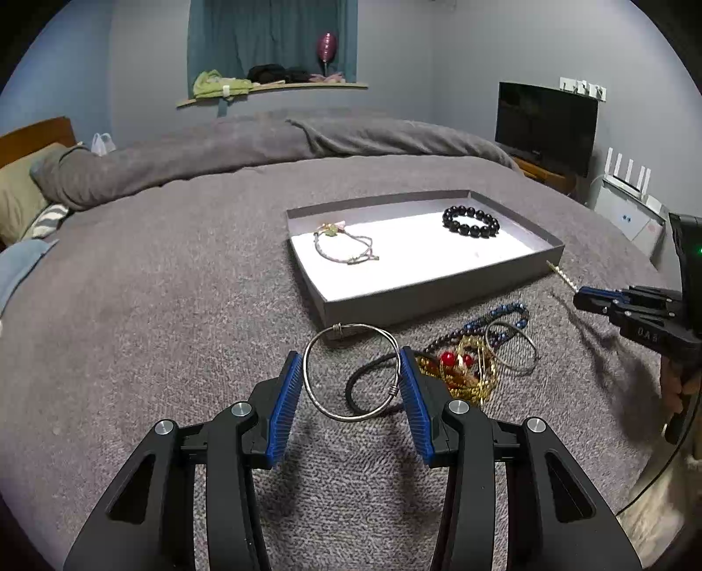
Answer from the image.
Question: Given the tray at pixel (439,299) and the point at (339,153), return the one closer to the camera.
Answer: tray at pixel (439,299)

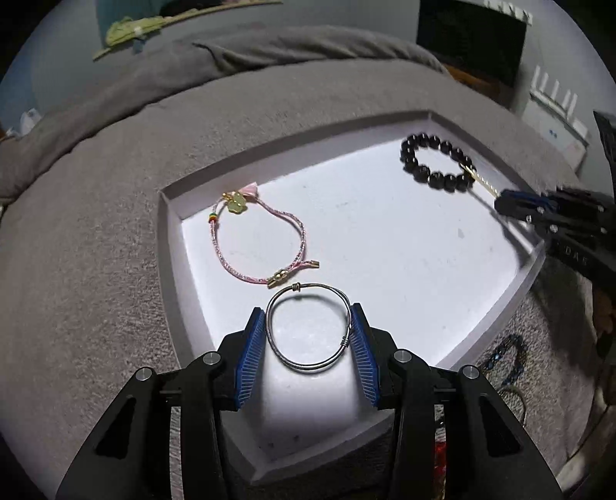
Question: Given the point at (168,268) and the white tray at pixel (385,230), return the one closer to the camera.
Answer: point at (168,268)

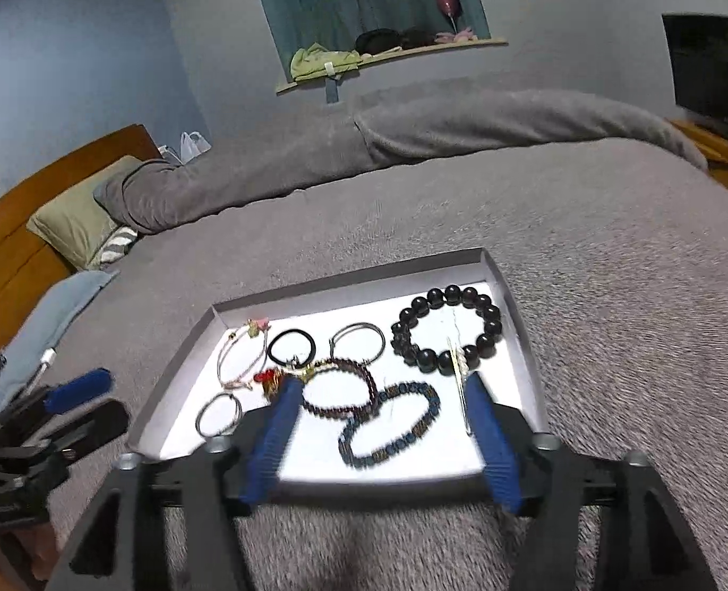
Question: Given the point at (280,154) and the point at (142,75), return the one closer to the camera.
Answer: point at (280,154)

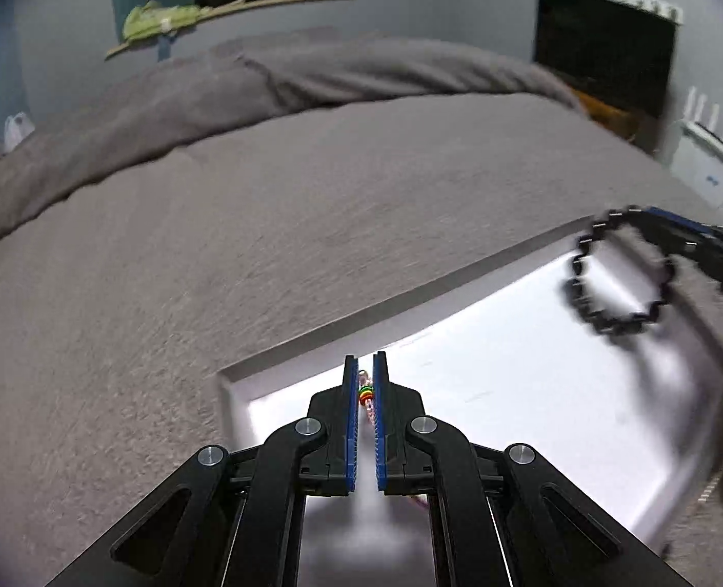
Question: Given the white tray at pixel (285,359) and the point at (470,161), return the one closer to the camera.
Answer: white tray at pixel (285,359)

